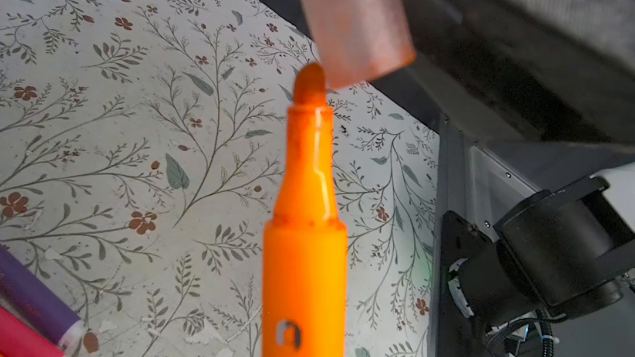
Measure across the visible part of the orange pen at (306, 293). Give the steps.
Real size ≈ 1.4 cm
Edges: (263, 292), (345, 294)
Size in the image = √((345 - 263)² + (294 - 292)²) = 82 px
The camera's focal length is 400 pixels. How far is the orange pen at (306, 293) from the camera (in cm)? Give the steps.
Distance from the camera = focal length × real size / size in the image = 400 × 1.4 / 82 = 6.8 cm
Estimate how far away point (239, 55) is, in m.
0.447
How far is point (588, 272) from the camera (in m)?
0.281
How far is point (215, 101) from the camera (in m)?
0.385
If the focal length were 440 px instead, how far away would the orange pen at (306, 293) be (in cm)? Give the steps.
Distance from the camera = focal length × real size / size in the image = 440 × 1.4 / 82 = 7.5 cm
